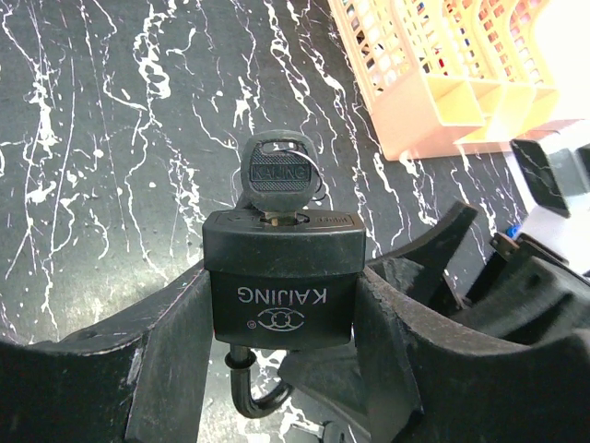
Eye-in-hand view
- If you put the key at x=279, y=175 next to the black padlock on a table, which would be longer?
= black padlock
- Hey, in this wrist-cam shot, is the key down or up from the black padlock?
= up
